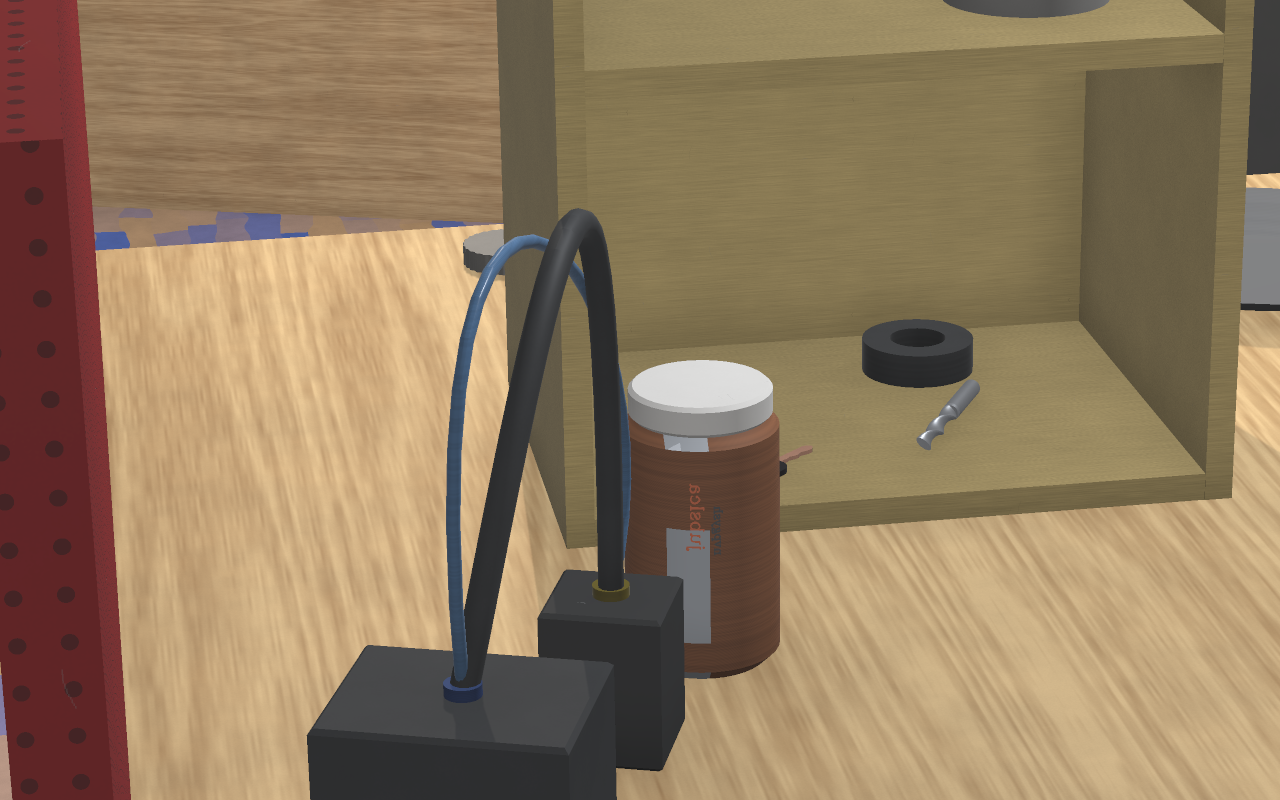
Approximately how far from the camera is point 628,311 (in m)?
2.08

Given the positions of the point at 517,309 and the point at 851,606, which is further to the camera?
the point at 517,309

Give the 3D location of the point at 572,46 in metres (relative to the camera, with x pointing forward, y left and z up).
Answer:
(1.754, 0.033, 0.174)

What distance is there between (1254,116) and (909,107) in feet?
5.63

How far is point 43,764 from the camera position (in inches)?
28.01

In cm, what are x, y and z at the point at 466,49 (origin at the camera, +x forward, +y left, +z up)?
(443.6, 21.7, 43.8)

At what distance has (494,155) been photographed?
4479 millimetres

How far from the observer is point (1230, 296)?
73.08 inches

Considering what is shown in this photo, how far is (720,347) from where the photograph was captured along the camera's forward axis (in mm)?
2088

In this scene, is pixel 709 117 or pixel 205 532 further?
pixel 709 117

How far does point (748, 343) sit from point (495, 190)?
7.958 feet

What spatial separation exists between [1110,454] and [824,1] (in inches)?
11.38

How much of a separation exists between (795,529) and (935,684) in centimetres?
19.9

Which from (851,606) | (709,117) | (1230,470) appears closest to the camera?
(851,606)

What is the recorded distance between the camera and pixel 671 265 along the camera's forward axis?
6.788 feet

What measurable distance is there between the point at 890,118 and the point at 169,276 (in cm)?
50.3

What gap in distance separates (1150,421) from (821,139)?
25.8cm

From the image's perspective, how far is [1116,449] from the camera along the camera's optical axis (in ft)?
6.32

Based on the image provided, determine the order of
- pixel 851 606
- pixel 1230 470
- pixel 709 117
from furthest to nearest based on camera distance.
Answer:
pixel 709 117 > pixel 1230 470 > pixel 851 606

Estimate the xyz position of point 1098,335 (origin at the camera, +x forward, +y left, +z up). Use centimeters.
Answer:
(208.0, -26.8, 3.8)

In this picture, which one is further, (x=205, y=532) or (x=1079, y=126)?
(x=1079, y=126)

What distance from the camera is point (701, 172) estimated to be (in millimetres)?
2052

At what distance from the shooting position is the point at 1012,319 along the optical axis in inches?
83.25
